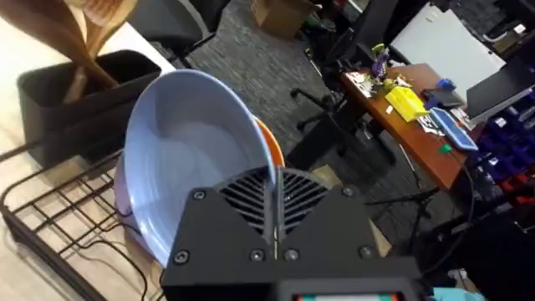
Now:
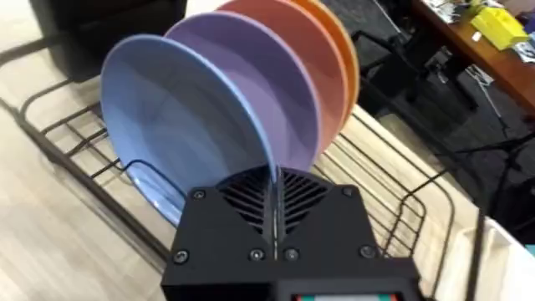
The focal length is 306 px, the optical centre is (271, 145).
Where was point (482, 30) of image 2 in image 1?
[394, 104]
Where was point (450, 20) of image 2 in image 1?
[369, 95]
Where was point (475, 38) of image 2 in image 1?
[388, 110]
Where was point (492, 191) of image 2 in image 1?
[407, 237]
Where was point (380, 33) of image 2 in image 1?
[316, 92]
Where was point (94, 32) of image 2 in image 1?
[73, 131]
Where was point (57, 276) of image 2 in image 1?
out of view
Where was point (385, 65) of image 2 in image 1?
[320, 122]
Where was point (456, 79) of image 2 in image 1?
[378, 136]
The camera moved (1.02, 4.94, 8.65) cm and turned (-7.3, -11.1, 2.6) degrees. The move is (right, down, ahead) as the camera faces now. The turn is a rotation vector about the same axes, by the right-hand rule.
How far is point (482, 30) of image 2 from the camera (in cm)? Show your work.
Match in image 1: (394, 104)
Lens distortion: small
Without the rotation = (394, 104) rotated by (7.3, 11.1, -2.6) degrees = (471, 49)
Shift in y = 49 − 30 = 19 px
Pixels from centre = 49 − 145 = -96 px
Depth = (focal length × move down − pixels from centre × move ahead) ÷ shift = (306 × 4.94 − (-96) × 8.65) ÷ 19 = (1511.64 − (-830.4)) ÷ 19 = 2342.04 ÷ 19 = 123.3 cm
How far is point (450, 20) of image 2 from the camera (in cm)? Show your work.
Match in image 1: (369, 95)
Lens distortion: small
Without the rotation = (369, 95) rotated by (7.3, 11.1, -2.6) degrees = (441, 41)
Shift in y = 41 − 20 = 21 px
Pixels from centre = 41 − 145 = -104 px
Depth = (focal length × move down − pixels from centre × move ahead) ÷ shift = (306 × 4.94 − (-104) × 8.65) ÷ 21 = (1511.64 − (-899.6)) ÷ 21 = 2411.24 ÷ 21 = 114.8 cm
